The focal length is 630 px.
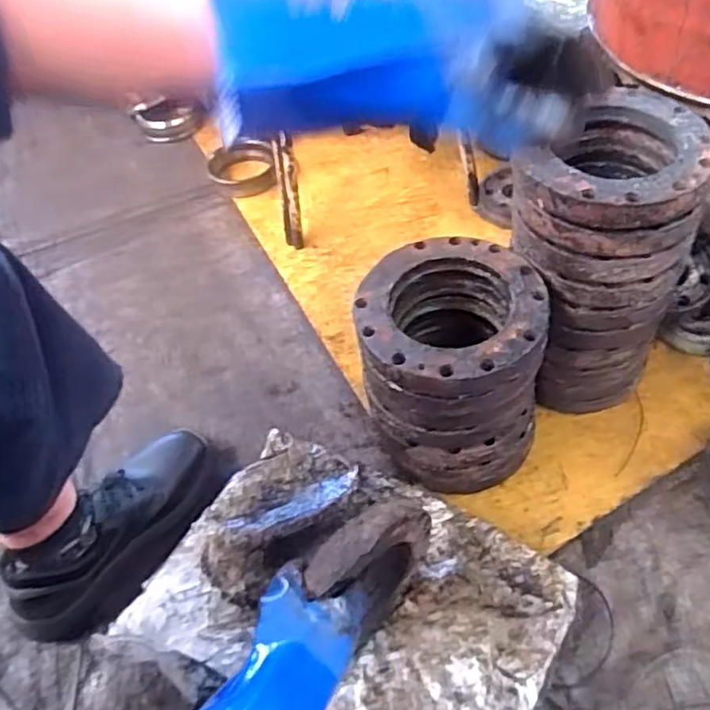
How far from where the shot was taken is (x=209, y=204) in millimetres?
1195

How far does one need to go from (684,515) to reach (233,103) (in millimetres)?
693

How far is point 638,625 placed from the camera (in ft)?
2.202

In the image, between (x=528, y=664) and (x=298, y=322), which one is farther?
(x=298, y=322)

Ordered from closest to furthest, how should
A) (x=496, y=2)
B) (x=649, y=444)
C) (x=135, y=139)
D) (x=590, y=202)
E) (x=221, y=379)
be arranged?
(x=496, y=2)
(x=590, y=202)
(x=649, y=444)
(x=221, y=379)
(x=135, y=139)

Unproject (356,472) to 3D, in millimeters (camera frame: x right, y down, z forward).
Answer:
(7, 143, 796)

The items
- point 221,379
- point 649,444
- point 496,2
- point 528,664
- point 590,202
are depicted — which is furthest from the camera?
point 221,379

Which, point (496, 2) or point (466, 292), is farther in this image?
point (466, 292)

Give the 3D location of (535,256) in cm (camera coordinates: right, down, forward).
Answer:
(19.7, -10.7, 65.1)

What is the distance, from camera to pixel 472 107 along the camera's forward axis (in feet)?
1.081

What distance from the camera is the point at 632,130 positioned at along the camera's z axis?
64.3 cm

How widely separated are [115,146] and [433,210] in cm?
72.1

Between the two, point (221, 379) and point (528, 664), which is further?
point (221, 379)

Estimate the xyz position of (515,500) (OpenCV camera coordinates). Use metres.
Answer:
(0.202, 0.179, 0.770)

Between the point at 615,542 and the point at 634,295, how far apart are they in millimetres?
302

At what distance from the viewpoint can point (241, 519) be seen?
78.1 centimetres

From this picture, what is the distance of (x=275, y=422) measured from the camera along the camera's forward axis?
2.960 ft

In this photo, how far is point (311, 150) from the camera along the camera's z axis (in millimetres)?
1234

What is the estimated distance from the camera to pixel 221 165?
1.239 m

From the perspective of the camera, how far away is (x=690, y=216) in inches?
22.15

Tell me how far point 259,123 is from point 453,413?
1.219ft

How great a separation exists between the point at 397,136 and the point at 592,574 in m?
0.886

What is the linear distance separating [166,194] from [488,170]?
611 mm
